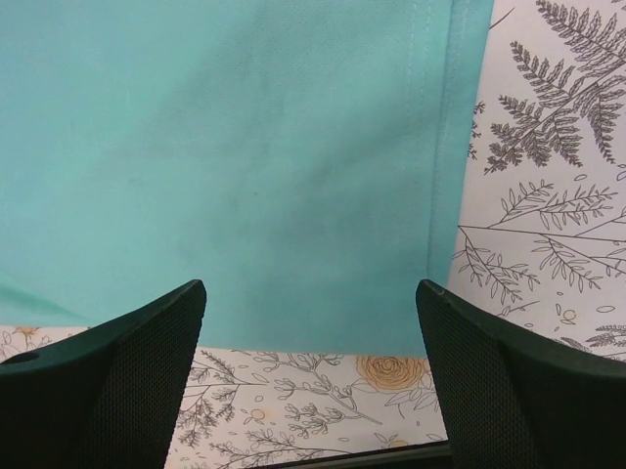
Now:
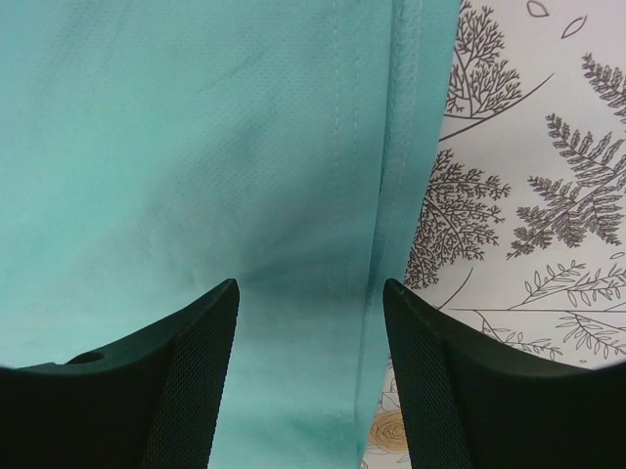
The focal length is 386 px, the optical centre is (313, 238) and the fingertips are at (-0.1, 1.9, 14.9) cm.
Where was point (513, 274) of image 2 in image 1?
[490, 190]
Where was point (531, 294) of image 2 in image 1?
[507, 213]
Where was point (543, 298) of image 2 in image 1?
[518, 218]
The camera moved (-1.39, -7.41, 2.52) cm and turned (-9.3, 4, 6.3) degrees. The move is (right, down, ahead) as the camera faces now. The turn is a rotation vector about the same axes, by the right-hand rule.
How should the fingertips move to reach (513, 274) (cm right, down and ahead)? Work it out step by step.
Match in image 1: (490, 190)
Lens distortion: small
Without the rotation = (490, 190) rotated by (9.3, -4, -6.3) degrees = (455, 109)
Disparity in y = 109 - 274 = -165 px
Pixels from centre = 109 - 238 = -129 px
Depth = (focal length * move down - pixels from centre * move ahead) / disparity = (386 * (-7.41) - (-129) * 2.52) / (-165) = (-2860.26 - (-325.08)) / (-165) = -2535.18 / (-165) = 15.4 cm
Right of the camera = (x - centre x) * depth / focal length = (513 - 313) * 15.4 / 386 = 8.0 cm
Down from the camera = (y - centre y) * depth / focal length = (274 - 238) * 15.4 / 386 = 1.4 cm
From the fingertips = (right, down, depth) - fingertips = (8.0, 1.4, 15.4) - (-0.1, 1.9, 14.9) = (8.1, -0.5, 0.5) cm
Would the fingertips close on that exact spot? no
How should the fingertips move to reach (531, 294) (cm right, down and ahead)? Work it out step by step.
Match in image 1: (507, 213)
Lens distortion: small
Without the rotation = (507, 213) rotated by (9.3, -4, -6.3) degrees = (472, 131)
Disparity in y = 131 - 294 = -163 px
Pixels from centre = 131 - 238 = -107 px
Depth = (focal length * move down - pixels from centre * move ahead) / disparity = (386 * (-7.41) - (-107) * 2.52) / (-163) = (-2860.26 - (-269.64)) / (-163) = -2590.62 / (-163) = 15.9 cm
Right of the camera = (x - centre x) * depth / focal length = (531 - 313) * 15.9 / 386 = 9.0 cm
Down from the camera = (y - centre y) * depth / focal length = (294 - 238) * 15.9 / 386 = 2.3 cm
From the fingertips = (right, down, depth) - fingertips = (9.0, 2.3, 15.9) - (-0.1, 1.9, 14.9) = (9.1, 0.4, 1.0) cm
Would the fingertips close on that exact spot? no
